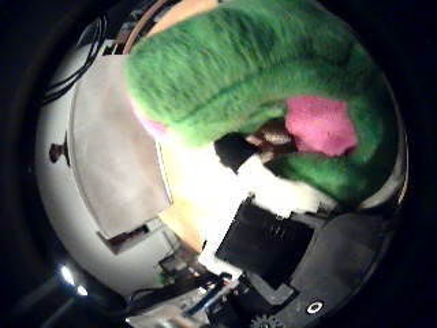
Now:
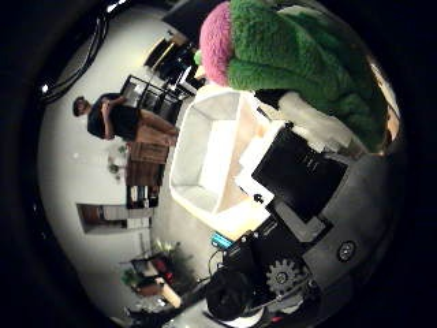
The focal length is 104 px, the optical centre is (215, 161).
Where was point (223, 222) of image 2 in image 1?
[176, 227]
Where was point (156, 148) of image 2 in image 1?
hidden
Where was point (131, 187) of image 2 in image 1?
hidden
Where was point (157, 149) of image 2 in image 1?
hidden
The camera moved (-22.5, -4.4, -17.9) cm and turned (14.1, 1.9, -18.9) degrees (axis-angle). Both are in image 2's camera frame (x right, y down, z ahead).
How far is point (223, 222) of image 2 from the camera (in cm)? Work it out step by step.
In image 1: (176, 227)
Lens distortion: too large to triangulate
Estimated depth ≈ 38.9 cm
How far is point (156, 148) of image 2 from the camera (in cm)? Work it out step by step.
In image 1: hidden, so can't triangulate
Estimated depth ≈ 206.7 cm
